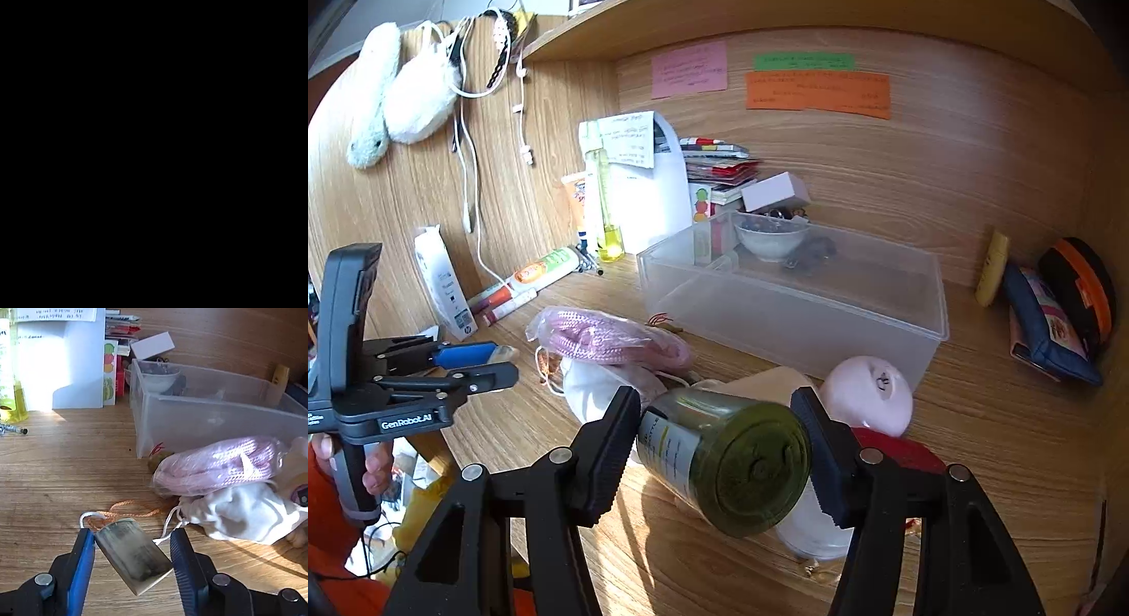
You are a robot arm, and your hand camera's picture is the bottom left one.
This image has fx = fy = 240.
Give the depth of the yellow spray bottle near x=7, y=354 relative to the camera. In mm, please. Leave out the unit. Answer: 255
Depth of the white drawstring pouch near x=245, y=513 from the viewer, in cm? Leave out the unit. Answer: 14.5
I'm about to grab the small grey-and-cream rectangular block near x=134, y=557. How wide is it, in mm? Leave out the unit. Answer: 24
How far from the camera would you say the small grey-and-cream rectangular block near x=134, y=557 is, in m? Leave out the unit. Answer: 0.113
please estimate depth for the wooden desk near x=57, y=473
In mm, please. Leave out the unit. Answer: 240
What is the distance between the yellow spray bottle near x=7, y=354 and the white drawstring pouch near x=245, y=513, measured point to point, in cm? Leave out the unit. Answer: 32.9
